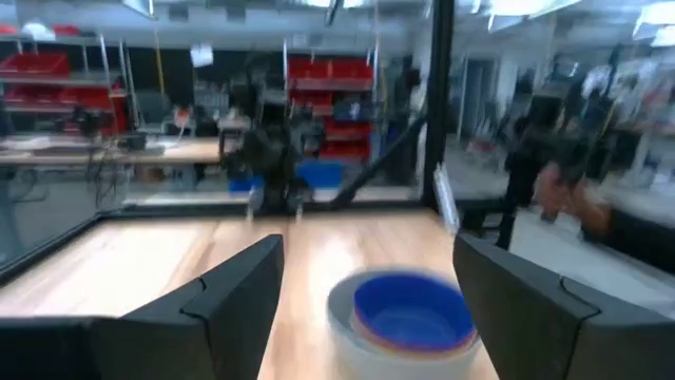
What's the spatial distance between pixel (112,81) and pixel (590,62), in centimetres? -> ~605.9 cm
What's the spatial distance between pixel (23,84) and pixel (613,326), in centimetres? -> ~597.9 cm
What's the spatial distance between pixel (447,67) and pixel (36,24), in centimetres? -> ~574.2 cm
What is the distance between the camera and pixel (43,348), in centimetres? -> ~3.5 cm
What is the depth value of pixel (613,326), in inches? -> ~2.1 in
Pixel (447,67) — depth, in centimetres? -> ~74.3 cm
